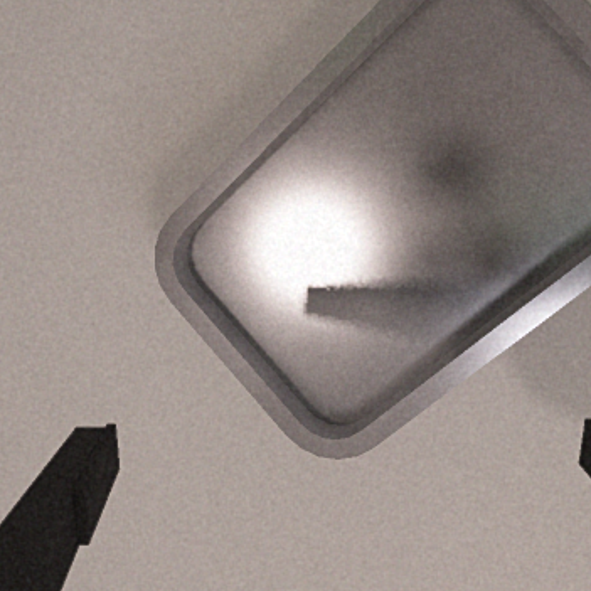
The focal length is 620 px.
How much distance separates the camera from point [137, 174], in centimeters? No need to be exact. ~25 centimeters.
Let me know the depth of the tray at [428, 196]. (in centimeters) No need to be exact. ~22 centimeters.
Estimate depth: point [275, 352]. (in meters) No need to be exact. ~0.25 meters.
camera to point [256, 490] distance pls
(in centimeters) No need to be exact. ~26 centimeters.
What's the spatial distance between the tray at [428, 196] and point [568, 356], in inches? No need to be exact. ~3 inches.
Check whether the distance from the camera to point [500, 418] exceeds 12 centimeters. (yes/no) Yes.
